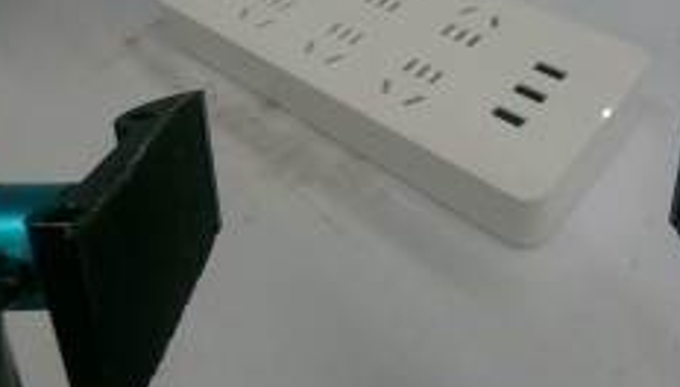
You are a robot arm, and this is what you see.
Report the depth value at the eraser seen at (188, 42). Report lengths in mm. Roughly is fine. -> The camera can't see the eraser from here.
The spot at pixel (271, 168) — depth in mm? Roughly is fine. -> Around 266 mm.
Can the camera see the strip right now? -> Yes.
